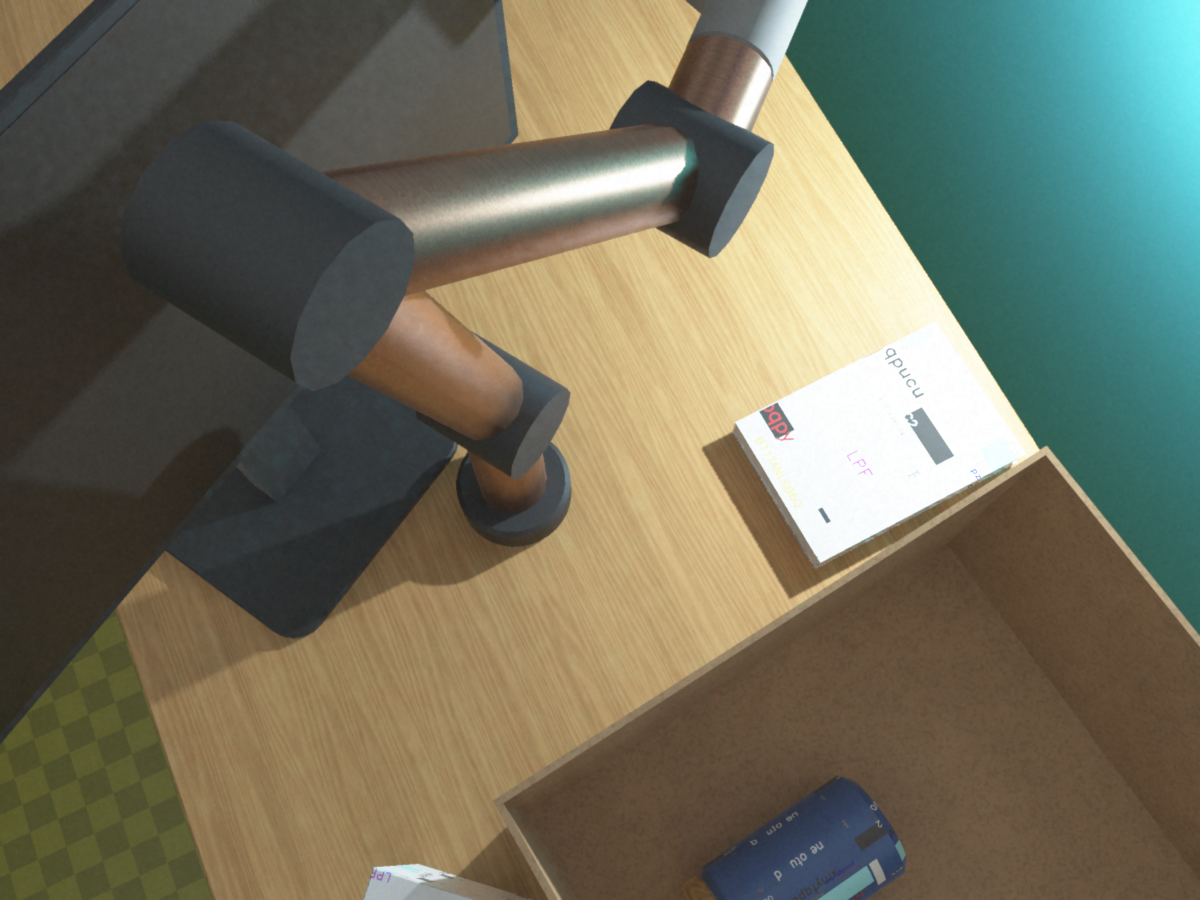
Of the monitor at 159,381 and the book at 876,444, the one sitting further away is the book.
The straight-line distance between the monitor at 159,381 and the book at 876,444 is 54.6 cm.
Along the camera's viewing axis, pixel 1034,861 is 82.9 cm out.
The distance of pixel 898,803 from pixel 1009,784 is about 8.5 cm.
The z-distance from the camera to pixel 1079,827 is 83.7 cm.
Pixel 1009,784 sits 84.7 cm from the camera.
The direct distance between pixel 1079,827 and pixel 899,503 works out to 27.1 cm.
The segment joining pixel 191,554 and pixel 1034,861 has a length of 68.4 cm.
